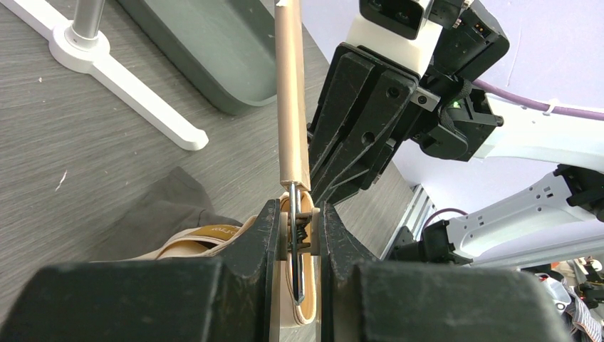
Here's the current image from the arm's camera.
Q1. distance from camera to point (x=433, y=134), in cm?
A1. 29.0 cm

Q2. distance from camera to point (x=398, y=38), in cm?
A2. 19.5 cm

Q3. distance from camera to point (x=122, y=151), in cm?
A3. 37.1 cm

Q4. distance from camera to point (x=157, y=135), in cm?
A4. 41.0 cm

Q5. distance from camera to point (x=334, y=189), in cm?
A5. 22.8 cm

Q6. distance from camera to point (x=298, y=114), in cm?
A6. 14.0 cm

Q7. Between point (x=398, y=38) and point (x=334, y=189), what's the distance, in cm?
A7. 11.0 cm

